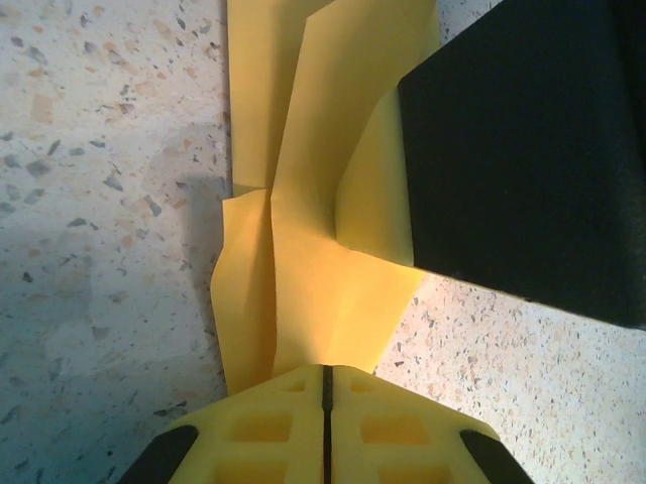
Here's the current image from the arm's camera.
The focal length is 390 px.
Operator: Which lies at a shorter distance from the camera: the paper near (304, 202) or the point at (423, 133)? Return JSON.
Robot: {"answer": "point at (423, 133)"}
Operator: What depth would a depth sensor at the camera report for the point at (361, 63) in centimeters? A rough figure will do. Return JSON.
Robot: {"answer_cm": 12}
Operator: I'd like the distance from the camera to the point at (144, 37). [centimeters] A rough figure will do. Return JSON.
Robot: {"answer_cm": 9}
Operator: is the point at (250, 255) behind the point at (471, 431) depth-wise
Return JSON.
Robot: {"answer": true}
